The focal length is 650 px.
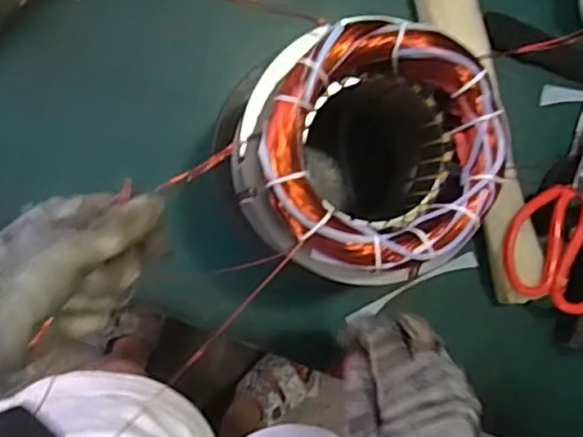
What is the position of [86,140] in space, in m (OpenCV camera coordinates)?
(-0.160, -0.061, 0.508)

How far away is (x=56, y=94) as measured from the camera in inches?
19.90

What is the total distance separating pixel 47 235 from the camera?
0.998 feet

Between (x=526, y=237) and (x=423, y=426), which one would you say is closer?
(x=423, y=426)

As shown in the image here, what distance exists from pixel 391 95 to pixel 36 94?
0.888 feet

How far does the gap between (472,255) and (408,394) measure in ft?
0.719

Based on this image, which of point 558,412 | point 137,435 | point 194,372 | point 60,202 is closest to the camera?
point 60,202

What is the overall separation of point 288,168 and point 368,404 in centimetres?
14.6

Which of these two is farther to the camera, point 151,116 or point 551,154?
point 551,154

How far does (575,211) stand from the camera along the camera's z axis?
20.89 inches

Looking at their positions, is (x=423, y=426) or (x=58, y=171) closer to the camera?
(x=423, y=426)

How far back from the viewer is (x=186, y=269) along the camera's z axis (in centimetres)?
51.0

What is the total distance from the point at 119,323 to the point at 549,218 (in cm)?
78.2

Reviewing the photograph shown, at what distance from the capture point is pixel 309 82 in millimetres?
344

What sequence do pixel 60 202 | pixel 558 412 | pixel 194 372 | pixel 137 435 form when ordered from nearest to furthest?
1. pixel 60 202
2. pixel 137 435
3. pixel 558 412
4. pixel 194 372

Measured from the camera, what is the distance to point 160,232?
33.8cm

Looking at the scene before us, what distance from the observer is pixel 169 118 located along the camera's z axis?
0.509m

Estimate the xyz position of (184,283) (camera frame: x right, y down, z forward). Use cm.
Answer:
(-8.4, 5.1, 50.8)

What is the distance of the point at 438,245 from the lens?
0.356 metres

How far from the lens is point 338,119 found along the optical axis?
0.517 m

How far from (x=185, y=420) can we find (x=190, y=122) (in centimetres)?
26.5

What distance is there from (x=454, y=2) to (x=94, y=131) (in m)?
0.298

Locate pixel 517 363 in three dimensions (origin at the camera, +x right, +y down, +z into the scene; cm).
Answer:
(19.8, 12.8, 56.9)
